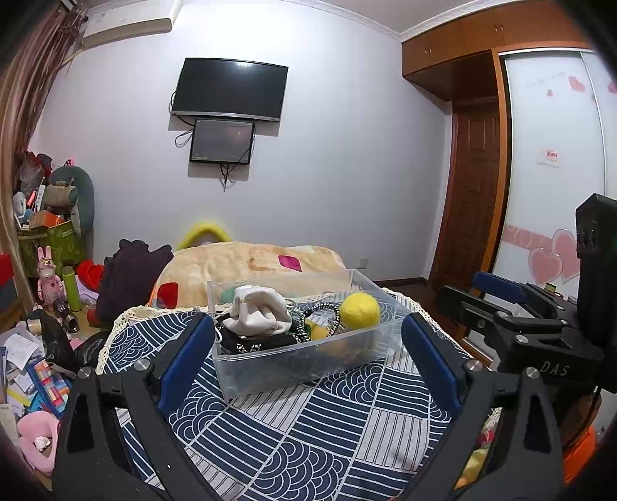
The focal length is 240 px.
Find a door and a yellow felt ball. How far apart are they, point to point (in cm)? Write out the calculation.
Door: pixel (471, 193), depth ≈ 179.6 cm
Yellow felt ball: pixel (359, 310), depth ≈ 26.6 cm
Difference across the image ≈ 156.7 cm
Depth difference = 179.6 - 26.6 = 153.0 cm
Straight-line distance = √(difference across the image² + depth difference²) = √(156.7² + 153.0²) = 219.0 cm
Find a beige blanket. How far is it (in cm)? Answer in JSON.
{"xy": [251, 266], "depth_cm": 79.4}
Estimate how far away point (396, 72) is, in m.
1.608
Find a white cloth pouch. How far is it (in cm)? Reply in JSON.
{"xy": [262, 314], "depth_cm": 24.0}
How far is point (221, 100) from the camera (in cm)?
122.5
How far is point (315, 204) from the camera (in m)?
1.739
